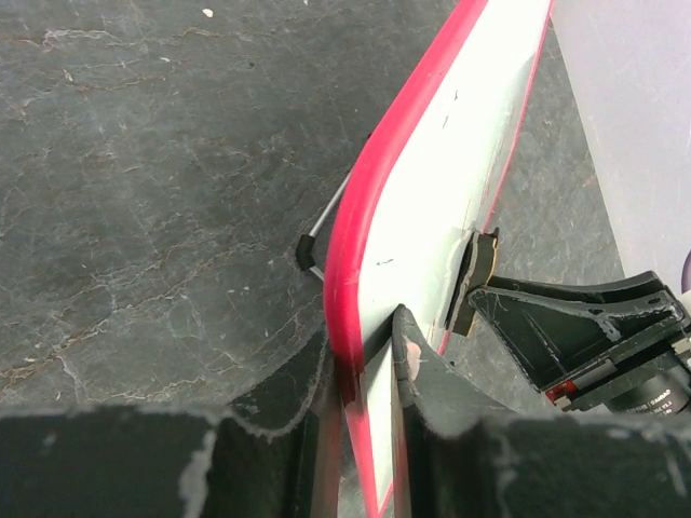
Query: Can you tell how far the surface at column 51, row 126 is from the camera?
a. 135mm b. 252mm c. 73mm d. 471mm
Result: b
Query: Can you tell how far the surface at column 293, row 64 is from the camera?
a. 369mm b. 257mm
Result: a
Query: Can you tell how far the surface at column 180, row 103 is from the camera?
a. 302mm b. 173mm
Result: a
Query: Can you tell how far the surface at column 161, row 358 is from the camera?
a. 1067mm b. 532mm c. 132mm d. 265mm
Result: d
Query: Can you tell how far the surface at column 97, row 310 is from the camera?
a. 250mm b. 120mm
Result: a
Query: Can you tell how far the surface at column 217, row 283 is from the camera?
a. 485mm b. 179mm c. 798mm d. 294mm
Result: d
